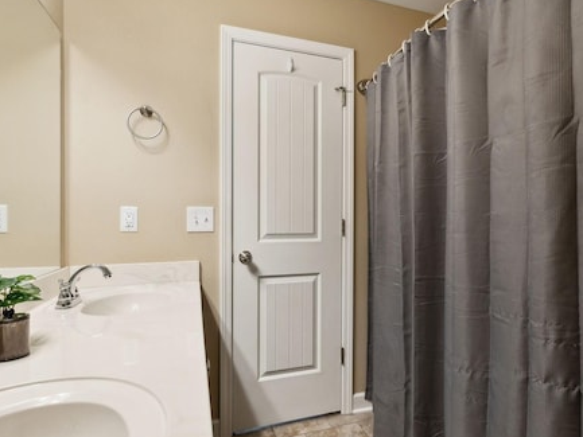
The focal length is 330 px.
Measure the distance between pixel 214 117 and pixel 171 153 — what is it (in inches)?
11.0

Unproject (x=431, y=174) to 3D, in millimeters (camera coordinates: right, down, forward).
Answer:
(564, -175, 1242)

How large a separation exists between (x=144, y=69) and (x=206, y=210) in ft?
2.36

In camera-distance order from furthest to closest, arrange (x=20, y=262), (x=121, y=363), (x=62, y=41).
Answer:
(x=62, y=41), (x=20, y=262), (x=121, y=363)

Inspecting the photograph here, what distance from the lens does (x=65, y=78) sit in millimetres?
1651

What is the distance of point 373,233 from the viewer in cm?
171

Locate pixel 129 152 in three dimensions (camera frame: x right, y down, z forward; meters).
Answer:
(-0.73, -0.31, 1.69)

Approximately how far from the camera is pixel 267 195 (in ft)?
5.88

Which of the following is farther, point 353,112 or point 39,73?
point 353,112

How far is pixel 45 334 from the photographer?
102cm

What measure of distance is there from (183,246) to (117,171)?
45 centimetres

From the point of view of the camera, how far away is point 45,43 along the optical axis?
1.51 m

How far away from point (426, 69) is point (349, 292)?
1.21 m

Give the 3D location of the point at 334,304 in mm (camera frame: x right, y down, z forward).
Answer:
(264, 499, 1864)

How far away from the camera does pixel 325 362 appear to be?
184 cm

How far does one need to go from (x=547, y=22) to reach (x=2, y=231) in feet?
5.55

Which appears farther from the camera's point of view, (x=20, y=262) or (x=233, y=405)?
(x=233, y=405)

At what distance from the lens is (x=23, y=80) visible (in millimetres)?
1334

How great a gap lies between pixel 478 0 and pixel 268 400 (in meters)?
1.99

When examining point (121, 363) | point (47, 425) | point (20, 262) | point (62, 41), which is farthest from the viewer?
point (62, 41)

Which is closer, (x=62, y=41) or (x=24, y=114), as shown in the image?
(x=24, y=114)

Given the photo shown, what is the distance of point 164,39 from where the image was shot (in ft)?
5.68

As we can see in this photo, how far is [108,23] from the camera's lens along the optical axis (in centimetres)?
169
